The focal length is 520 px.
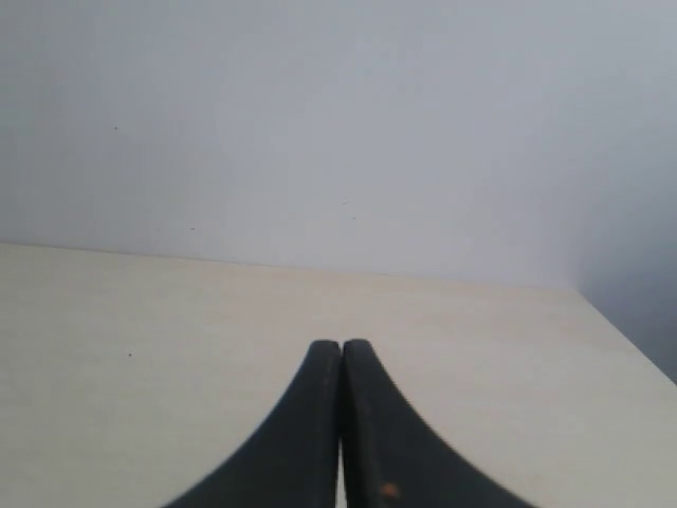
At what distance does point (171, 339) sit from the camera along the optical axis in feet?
1.714

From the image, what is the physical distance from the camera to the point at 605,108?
623 millimetres

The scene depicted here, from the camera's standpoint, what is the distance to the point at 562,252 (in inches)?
27.91

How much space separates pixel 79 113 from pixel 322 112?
0.921ft

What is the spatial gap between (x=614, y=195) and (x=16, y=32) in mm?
730

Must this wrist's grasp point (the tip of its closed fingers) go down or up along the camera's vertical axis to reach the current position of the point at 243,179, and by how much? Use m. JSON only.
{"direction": "up", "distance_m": 0.102}

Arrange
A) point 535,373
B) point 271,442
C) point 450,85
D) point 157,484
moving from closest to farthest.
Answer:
point 271,442 → point 157,484 → point 535,373 → point 450,85

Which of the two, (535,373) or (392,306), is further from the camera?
(392,306)

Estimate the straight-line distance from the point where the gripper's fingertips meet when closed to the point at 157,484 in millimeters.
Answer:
305

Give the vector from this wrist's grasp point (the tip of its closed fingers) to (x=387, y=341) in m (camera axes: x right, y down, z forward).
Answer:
(0.053, 0.082, 0.442)

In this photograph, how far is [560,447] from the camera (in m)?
0.438

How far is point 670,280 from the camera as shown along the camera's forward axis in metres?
0.735

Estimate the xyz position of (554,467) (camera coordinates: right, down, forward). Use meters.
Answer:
(0.172, 0.184, 0.415)

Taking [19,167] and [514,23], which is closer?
[514,23]

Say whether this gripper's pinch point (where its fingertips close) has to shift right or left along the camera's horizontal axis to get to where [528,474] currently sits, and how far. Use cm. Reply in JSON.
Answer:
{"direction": "right", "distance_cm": 14.6}

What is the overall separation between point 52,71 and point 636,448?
693 millimetres

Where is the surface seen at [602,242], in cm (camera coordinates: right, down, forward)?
(35.6, 1.2, 70.5)

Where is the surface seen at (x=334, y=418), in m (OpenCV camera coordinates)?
(0.000, 0.031, 0.089)

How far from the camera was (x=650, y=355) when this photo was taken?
0.793m

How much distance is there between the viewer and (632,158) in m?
0.652

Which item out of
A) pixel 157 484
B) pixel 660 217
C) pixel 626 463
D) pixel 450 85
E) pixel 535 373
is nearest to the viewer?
pixel 157 484

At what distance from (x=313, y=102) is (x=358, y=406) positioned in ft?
1.818

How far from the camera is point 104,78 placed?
23.39 inches

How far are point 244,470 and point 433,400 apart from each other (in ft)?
1.441

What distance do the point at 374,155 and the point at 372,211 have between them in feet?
0.247

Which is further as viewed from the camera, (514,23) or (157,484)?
(514,23)

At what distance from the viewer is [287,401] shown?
0.088 m
